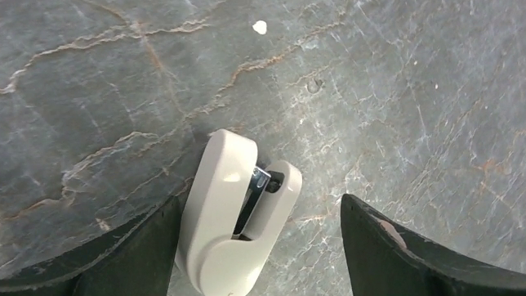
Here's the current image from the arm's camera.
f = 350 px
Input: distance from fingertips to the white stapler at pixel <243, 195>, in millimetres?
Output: 14mm
